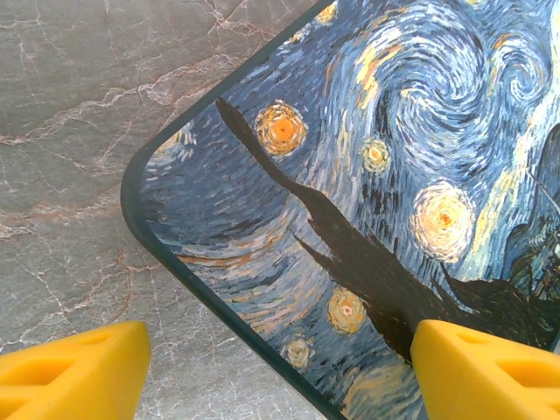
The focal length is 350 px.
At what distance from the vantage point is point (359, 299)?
9.8 cm

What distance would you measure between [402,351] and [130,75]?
144 mm

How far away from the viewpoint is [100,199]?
0.135 m

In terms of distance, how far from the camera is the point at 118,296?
0.441 feet

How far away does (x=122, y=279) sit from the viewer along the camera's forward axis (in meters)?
0.136

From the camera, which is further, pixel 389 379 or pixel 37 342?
pixel 37 342

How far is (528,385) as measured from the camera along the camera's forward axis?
0.070 meters

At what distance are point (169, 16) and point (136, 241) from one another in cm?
9.9

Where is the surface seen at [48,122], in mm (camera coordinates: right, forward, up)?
(-87, 131, 34)

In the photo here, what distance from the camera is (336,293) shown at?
9.7 cm

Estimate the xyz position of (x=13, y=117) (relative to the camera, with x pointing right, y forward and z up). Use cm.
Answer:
(-9.8, 12.7, 3.5)

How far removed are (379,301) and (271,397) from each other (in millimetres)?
84

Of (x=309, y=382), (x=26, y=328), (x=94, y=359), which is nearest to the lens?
(x=94, y=359)

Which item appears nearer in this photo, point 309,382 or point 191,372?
point 309,382

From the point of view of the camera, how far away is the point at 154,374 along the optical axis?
5.38 inches

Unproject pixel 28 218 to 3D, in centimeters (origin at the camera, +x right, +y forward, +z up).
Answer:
(-9.2, 12.6, -0.3)

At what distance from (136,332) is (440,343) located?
2.90 inches

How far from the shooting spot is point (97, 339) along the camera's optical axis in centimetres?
7.9

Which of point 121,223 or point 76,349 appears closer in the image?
point 76,349

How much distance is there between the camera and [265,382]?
5.98 inches

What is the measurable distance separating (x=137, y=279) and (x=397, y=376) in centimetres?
10.0

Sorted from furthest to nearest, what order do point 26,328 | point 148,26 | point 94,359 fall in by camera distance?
point 148,26 > point 26,328 > point 94,359

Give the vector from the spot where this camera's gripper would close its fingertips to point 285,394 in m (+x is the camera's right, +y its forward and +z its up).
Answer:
(0.003, 0.061, -0.048)

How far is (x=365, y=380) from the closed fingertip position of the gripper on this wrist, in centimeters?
2.8

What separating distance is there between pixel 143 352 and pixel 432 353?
0.243 feet

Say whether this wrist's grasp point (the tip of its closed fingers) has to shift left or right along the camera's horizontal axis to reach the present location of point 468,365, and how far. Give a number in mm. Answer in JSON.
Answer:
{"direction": "right", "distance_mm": 37}

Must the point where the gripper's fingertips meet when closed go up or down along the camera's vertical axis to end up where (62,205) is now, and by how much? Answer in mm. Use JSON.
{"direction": "up", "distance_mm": 37}
